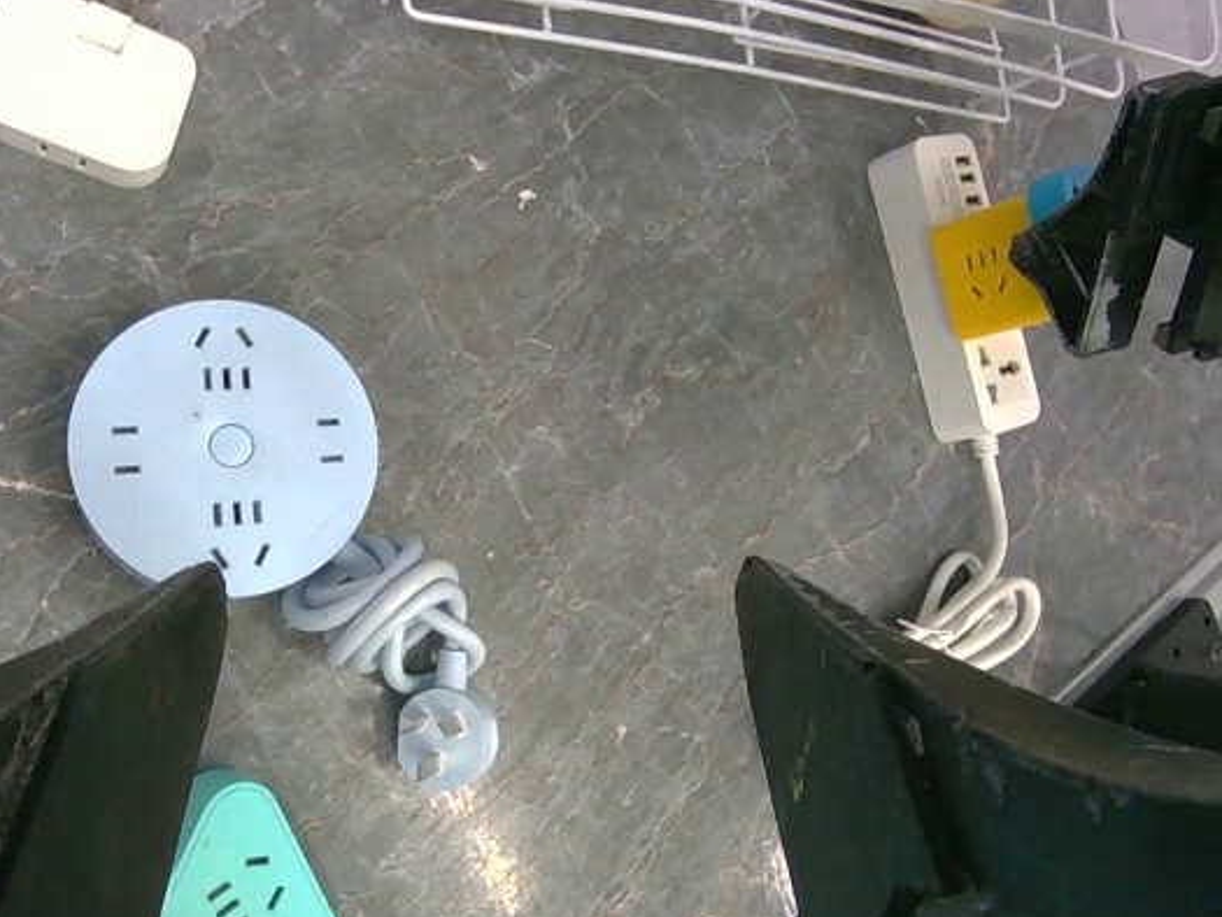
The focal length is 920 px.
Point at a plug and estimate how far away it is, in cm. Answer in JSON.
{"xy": [82, 89], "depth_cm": 30.5}
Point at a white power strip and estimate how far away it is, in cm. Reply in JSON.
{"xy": [929, 182], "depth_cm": 46.1}
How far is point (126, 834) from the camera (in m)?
0.108
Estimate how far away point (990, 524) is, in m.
0.501
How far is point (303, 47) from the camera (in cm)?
35.9
